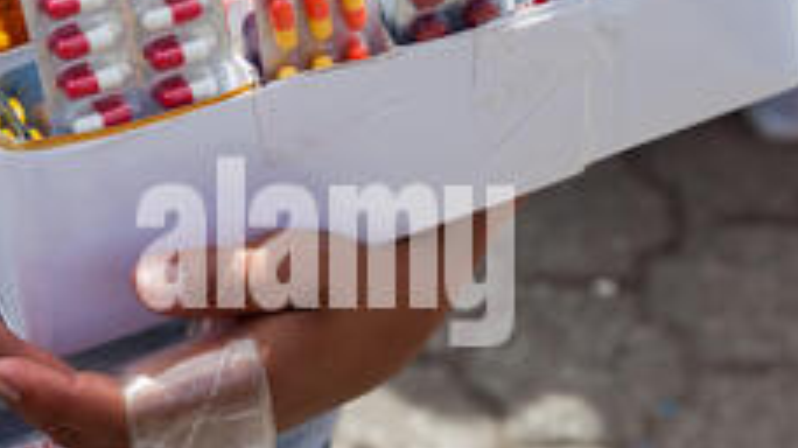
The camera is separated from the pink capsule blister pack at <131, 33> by 989 mm.
